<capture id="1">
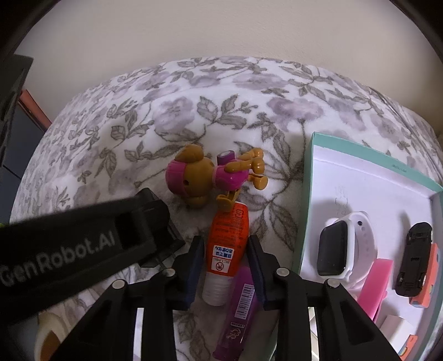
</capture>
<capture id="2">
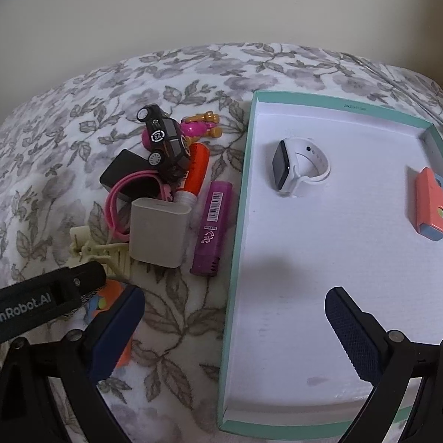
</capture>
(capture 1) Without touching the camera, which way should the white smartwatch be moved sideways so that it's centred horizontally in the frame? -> Left.
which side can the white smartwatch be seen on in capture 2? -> Right.
